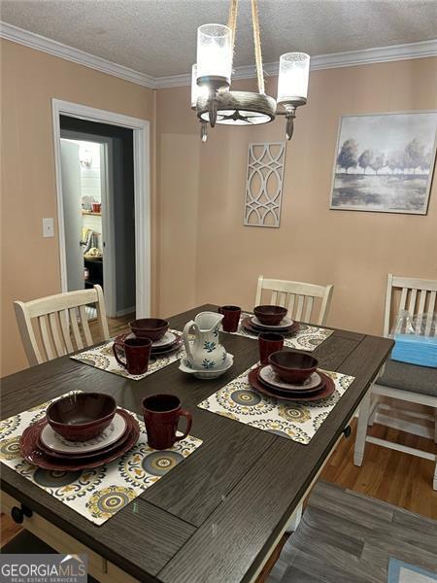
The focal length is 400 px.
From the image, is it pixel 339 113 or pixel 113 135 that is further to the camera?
pixel 113 135

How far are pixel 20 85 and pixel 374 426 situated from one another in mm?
2970

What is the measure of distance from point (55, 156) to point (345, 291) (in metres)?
2.12

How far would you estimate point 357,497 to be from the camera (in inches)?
63.7

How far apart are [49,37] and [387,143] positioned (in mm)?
2113

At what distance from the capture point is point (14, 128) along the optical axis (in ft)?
7.65

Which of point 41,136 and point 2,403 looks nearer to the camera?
point 2,403

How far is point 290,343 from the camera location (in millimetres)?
1663

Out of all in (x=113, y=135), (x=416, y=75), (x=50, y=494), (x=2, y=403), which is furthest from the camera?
(x=113, y=135)

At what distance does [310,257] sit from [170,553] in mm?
2363

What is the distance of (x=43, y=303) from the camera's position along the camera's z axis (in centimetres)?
164

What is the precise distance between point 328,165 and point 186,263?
1.39 m

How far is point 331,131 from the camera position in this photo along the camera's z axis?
8.53 feet

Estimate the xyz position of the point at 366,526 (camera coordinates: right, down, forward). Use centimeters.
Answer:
(49, 77, 131)

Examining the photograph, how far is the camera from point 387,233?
251 cm

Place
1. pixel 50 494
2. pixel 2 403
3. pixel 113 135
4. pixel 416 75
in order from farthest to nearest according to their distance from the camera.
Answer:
pixel 113 135 > pixel 416 75 > pixel 2 403 > pixel 50 494

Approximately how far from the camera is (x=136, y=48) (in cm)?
246

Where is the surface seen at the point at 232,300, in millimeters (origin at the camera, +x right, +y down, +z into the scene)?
(114, 75, 3221)

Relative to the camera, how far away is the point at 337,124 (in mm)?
2570

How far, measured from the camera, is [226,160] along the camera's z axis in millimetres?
3033

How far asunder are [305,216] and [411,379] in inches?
50.7

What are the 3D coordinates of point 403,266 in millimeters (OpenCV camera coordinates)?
(1165, -156, 2504)
